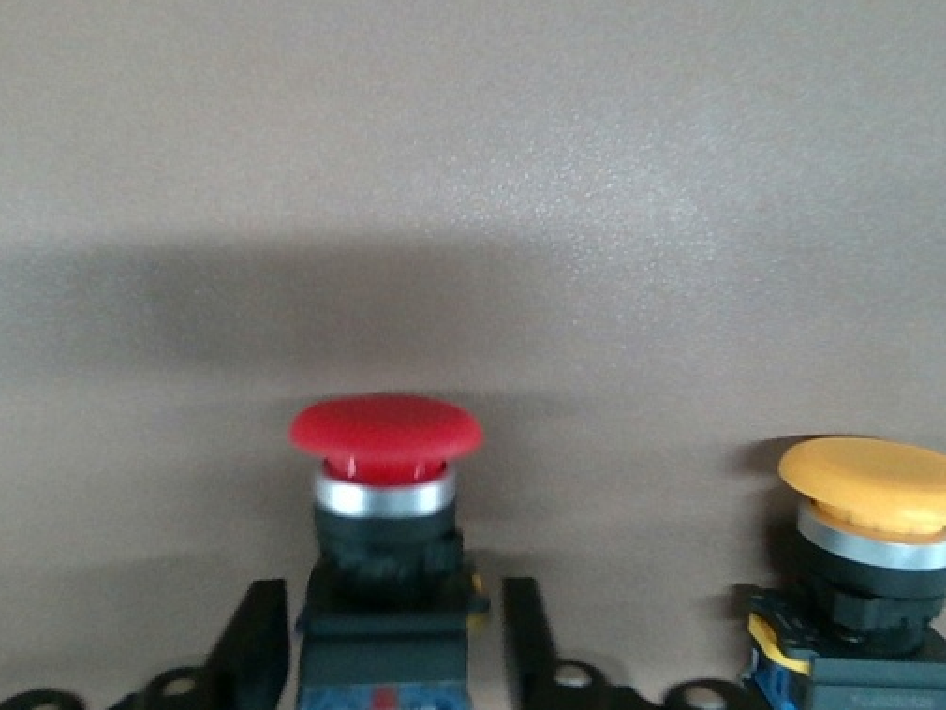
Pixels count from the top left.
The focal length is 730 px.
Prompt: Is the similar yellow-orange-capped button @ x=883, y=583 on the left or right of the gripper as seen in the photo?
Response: right

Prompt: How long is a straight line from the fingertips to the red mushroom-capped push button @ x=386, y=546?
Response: 3.7 cm

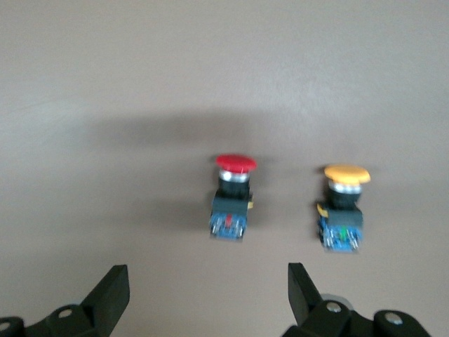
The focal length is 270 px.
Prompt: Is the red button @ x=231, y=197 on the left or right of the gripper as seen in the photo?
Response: right

